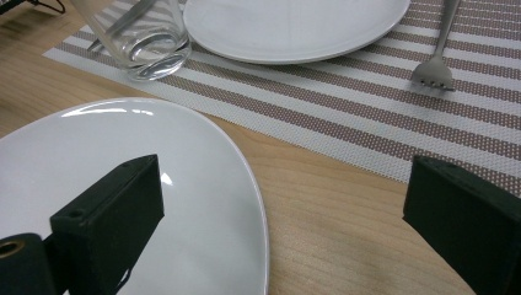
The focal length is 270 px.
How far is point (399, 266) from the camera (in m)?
0.12
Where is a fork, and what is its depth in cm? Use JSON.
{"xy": [431, 74], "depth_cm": 18.4}
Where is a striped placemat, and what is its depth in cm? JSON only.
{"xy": [342, 106], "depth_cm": 18.1}
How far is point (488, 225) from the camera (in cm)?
6.3
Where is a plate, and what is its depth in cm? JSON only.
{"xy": [275, 32], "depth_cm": 23.4}
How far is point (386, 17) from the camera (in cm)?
20.9
